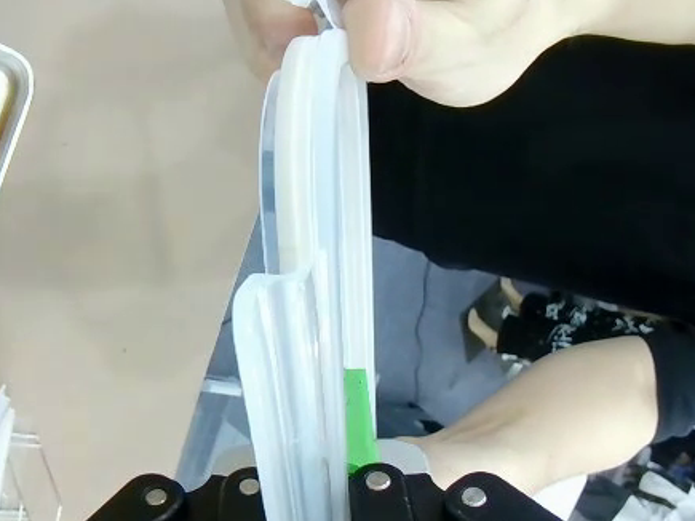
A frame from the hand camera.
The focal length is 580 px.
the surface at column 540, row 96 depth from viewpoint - 519 millimetres
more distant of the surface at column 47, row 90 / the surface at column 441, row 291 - The surface at column 441, row 291
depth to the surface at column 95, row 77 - 432 millimetres
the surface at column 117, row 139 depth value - 459 millimetres
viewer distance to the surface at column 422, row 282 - 2173 millimetres
